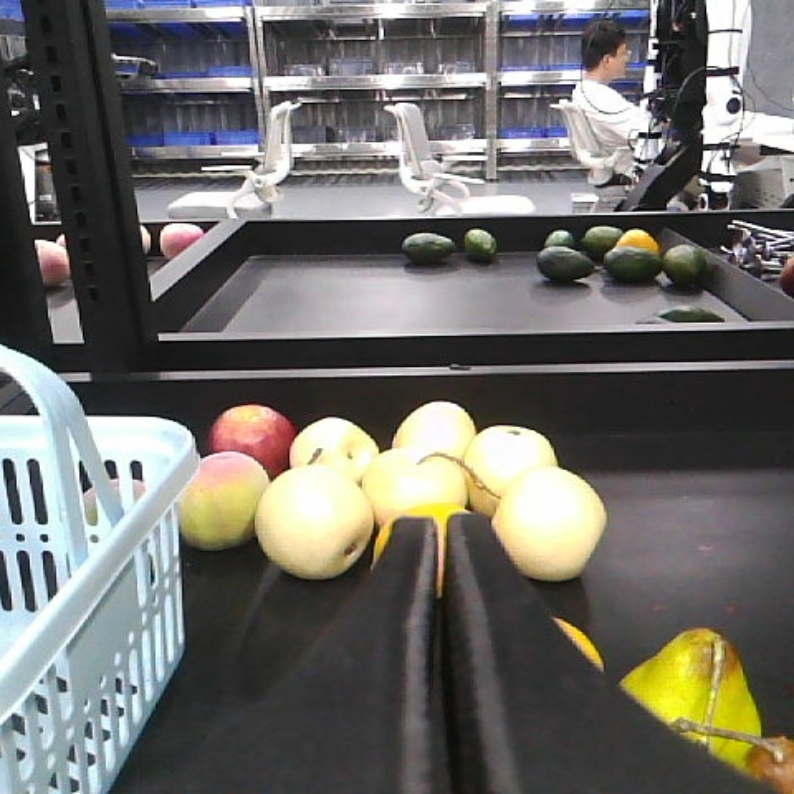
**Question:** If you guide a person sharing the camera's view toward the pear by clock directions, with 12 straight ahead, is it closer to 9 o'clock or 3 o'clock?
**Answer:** 3 o'clock

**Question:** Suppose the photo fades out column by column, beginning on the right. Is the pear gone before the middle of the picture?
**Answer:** yes

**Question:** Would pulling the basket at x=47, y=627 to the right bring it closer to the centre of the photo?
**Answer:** yes

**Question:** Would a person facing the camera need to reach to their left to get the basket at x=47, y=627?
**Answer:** no

